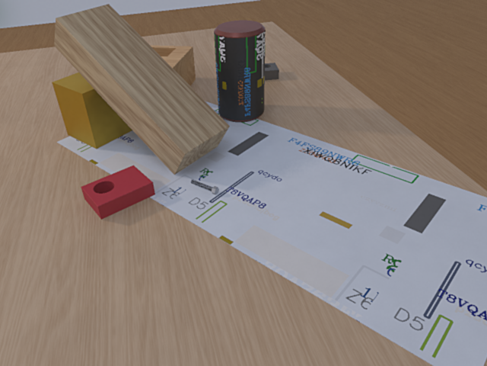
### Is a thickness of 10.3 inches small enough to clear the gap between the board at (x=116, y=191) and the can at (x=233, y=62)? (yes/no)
No

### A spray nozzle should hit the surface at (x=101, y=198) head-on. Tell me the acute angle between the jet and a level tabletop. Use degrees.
90°

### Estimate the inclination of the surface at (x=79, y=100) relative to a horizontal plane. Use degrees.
89°

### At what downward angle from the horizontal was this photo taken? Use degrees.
36°

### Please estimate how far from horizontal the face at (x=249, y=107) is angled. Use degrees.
90°

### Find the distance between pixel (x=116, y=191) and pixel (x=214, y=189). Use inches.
4.0 inches

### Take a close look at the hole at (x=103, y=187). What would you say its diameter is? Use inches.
0.9 inches

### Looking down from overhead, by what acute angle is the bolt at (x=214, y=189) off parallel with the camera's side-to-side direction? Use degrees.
33°

